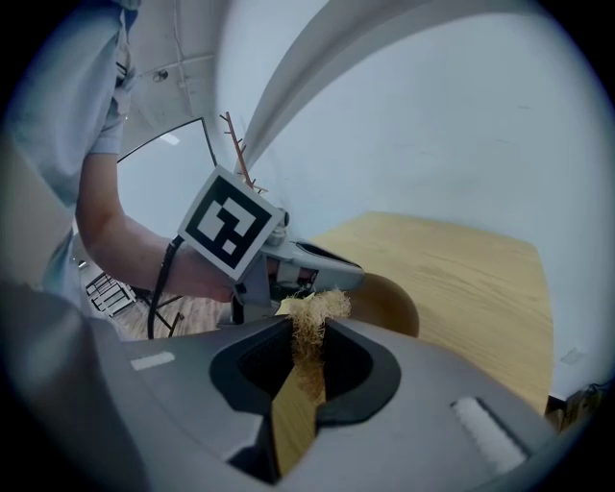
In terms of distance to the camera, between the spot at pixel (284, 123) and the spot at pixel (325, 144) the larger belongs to the spot at pixel (284, 123).
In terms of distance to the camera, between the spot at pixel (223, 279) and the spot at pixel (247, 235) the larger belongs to the spot at pixel (223, 279).
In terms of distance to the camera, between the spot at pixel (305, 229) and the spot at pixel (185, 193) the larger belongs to the spot at pixel (185, 193).
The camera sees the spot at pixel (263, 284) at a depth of 11.0 cm.
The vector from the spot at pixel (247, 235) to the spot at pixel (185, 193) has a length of 253.9 cm.
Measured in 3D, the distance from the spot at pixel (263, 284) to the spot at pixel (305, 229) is 110.1 cm.
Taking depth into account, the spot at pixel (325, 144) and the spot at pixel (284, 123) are 38.9 cm apart.
